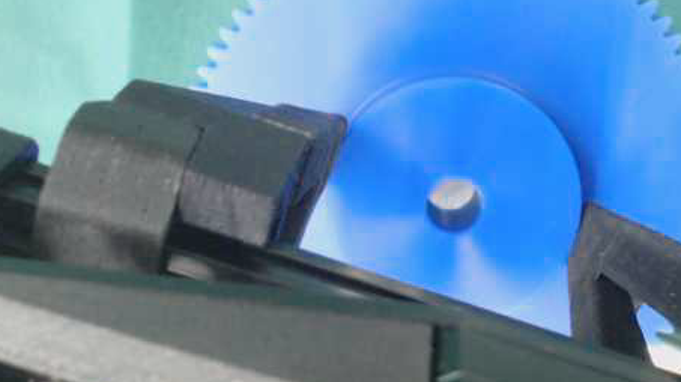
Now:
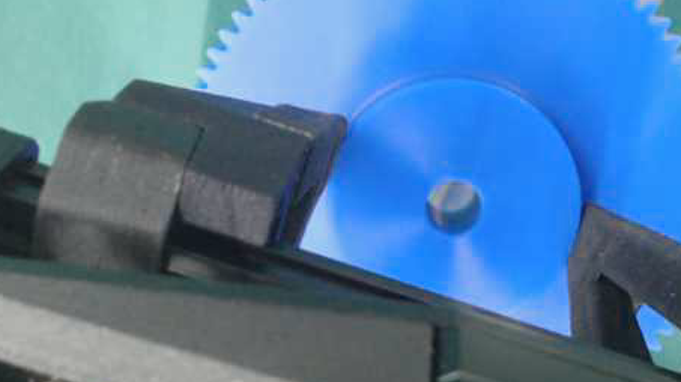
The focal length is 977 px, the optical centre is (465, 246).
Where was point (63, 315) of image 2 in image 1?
moved
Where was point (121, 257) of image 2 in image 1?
moved
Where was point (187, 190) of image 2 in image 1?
moved
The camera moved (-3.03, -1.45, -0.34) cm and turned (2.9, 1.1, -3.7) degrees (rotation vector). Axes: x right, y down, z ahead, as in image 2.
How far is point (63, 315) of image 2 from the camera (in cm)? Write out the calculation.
Match in image 1: it moved, so can't triangulate
Depth ≈ 9.4 cm
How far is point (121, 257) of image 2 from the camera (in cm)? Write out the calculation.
Match in image 1: it moved, so can't triangulate
Depth ≈ 11.5 cm
